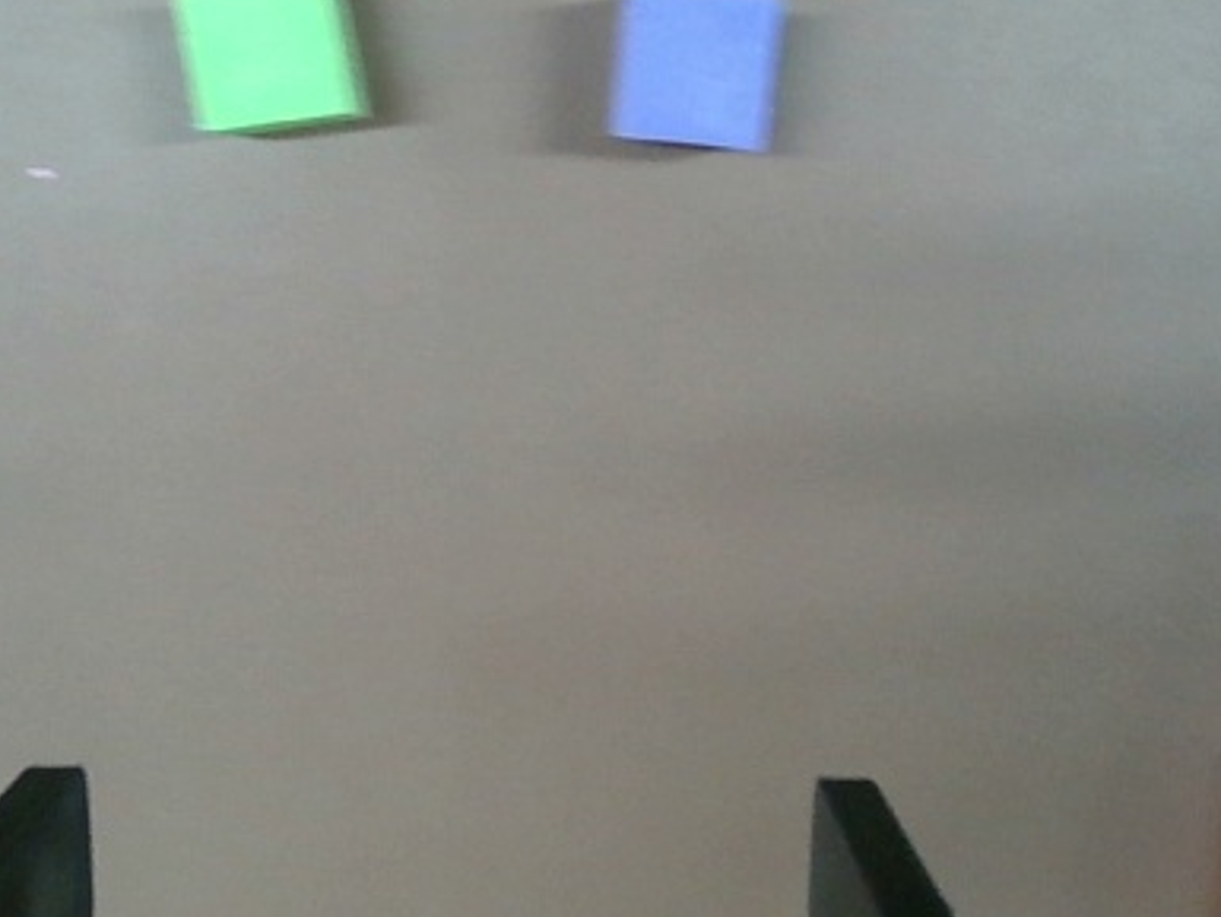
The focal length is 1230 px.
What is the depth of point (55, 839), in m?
0.140
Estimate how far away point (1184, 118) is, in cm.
56.4
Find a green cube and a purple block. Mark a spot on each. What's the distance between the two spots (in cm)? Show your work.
Green cube: pixel (271, 52), depth ~ 49.9 cm
Purple block: pixel (699, 52), depth ~ 49.8 cm
Difference across the image ~ 17.4 cm
Depth difference = 49.9 - 49.8 = 0.1 cm
Straight-line distance = sqrt(difference across the image**2 + depth difference**2) = sqrt(17.4**2 + 0.1**2) = 17.4 cm
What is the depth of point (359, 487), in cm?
59.1
